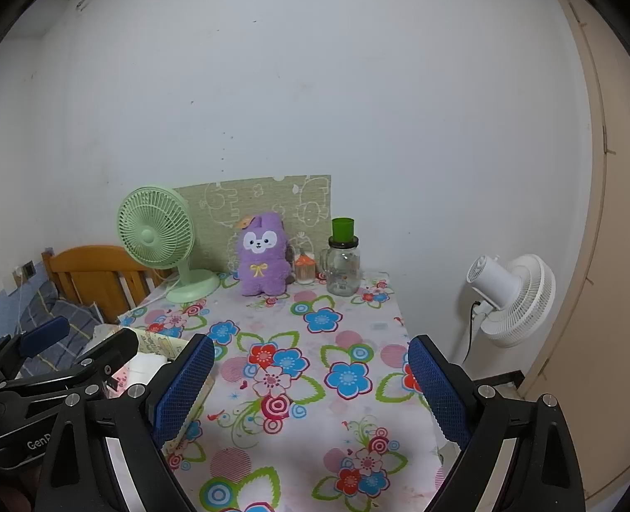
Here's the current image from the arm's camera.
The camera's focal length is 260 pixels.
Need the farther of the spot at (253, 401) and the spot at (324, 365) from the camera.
spot at (324, 365)
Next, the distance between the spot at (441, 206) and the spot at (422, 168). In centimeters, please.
12.5
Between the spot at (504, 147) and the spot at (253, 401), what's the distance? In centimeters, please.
92.1
